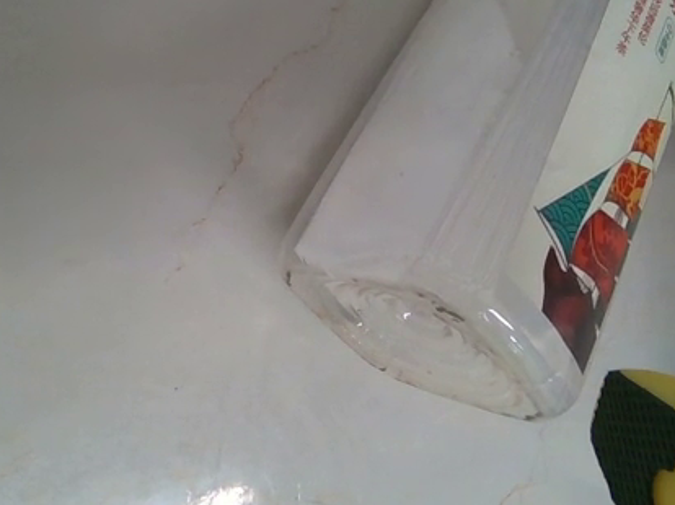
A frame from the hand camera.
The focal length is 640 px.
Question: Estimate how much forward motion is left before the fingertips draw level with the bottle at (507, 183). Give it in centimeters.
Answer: Estimated 3.9 cm.

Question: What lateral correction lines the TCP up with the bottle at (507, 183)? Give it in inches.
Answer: I'd say 1.7 in to the right.

